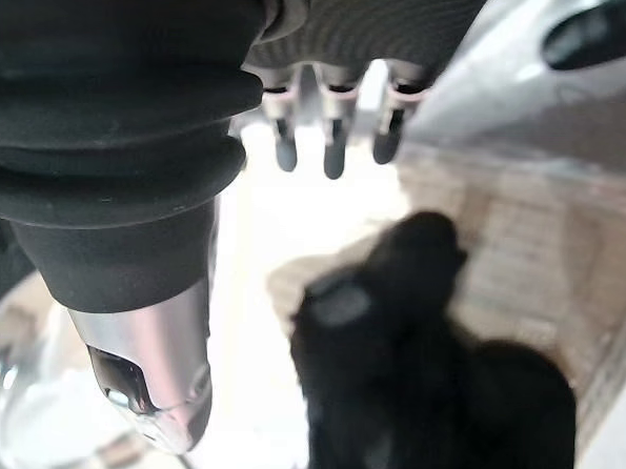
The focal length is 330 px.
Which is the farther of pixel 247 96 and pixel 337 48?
pixel 337 48

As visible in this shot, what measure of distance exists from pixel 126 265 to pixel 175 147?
29 mm

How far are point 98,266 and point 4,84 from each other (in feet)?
0.125

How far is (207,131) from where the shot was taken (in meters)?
0.067

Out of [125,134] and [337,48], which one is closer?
[125,134]

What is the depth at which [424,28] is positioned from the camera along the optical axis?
0.094 m

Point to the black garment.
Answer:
(430,373)

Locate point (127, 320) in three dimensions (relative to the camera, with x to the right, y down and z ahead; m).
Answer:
(-0.045, 0.021, 0.077)

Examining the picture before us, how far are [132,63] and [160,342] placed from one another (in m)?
0.064

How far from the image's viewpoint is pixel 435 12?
8.8 centimetres

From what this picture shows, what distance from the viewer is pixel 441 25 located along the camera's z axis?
0.093m

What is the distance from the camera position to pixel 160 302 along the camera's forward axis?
0.256 feet

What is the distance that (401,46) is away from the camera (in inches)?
3.96

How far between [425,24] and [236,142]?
0.059 m

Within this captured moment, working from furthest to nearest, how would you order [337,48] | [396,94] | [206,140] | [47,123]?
1. [396,94]
2. [337,48]
3. [206,140]
4. [47,123]

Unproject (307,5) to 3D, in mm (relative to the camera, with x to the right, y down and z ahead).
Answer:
(-1, -51, 77)

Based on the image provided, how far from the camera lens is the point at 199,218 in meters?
0.076

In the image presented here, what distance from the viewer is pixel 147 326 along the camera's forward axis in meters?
0.079
